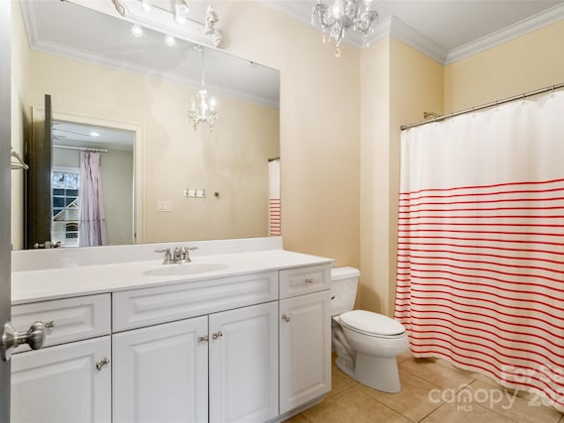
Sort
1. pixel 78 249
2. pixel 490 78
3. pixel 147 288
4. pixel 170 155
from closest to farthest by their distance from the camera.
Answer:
pixel 147 288, pixel 78 249, pixel 170 155, pixel 490 78

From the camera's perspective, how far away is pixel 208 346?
1241 millimetres

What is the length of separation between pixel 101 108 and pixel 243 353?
144 centimetres

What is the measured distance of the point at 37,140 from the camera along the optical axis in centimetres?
133

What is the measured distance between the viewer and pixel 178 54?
1662mm

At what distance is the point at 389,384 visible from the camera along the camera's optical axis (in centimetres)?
176

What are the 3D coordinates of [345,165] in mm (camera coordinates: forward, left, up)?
(2339, -537, 383)

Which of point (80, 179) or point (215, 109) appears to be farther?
point (215, 109)

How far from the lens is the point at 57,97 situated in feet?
4.47

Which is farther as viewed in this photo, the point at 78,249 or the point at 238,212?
the point at 238,212

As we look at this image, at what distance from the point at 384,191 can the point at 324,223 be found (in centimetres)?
56

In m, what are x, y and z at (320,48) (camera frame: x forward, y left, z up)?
(2.20, -0.31, 1.30)

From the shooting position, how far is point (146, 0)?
1535mm

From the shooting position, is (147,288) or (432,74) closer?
(147,288)

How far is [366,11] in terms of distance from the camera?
4.68 feet

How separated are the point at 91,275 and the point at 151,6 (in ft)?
4.78

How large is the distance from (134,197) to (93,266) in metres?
0.40

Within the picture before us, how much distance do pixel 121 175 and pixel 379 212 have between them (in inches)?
73.3

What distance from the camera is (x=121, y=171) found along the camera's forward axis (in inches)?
59.3

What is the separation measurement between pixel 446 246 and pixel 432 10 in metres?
1.77

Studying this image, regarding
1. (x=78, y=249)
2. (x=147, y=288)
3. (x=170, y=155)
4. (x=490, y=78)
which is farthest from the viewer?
(x=490, y=78)

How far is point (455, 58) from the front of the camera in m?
2.63

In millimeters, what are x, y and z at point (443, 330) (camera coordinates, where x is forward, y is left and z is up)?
(2031, -1192, -878)
